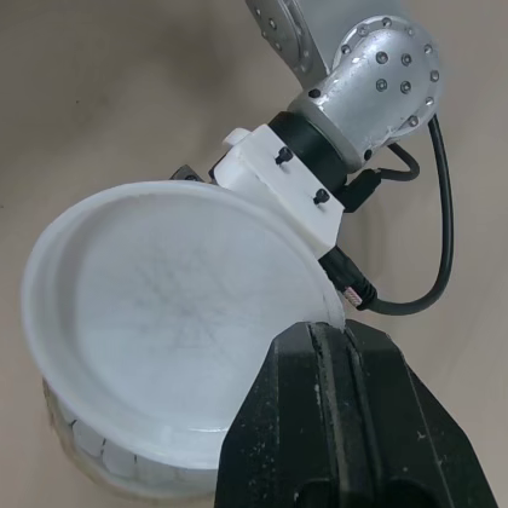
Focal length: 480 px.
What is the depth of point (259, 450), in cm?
6.1
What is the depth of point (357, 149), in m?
0.199
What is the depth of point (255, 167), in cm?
15.6
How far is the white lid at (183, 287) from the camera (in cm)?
10.6
